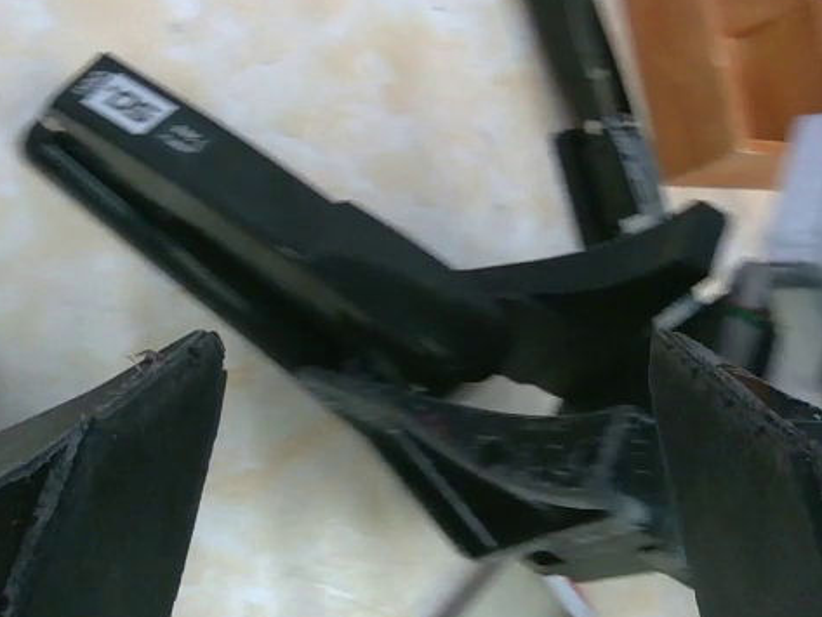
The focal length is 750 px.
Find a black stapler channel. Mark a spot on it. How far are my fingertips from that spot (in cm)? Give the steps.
Where the fingertips would meet: pixel (434, 352), depth ≈ 14.9 cm
Black stapler channel: pixel (317, 280), depth ≈ 20.1 cm
Ahead = object depth - fingertip depth = 20.1 - 14.9 = 5.2 cm
Right of the fingertips ≈ -3.1 cm
Down from the fingertips ≈ -1.2 cm
Total distance = √(ahead² + right² + down²) = √(5.2² + (-3.1)² + (-1.2)²) = 6.2 cm
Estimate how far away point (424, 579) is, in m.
0.256
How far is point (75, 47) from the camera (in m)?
0.240
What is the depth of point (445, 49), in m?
0.316
